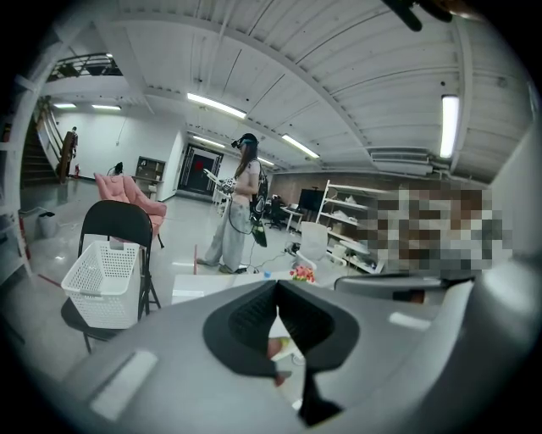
point 207,272 depth (feet): 4.3
point 337,235 depth (feet): 9.9
point 174,136 depth (feet): 9.5
point 211,286 depth (feet): 2.1
point 361,249 depth (feet): 5.5
point 184,236 depth (feet): 6.2
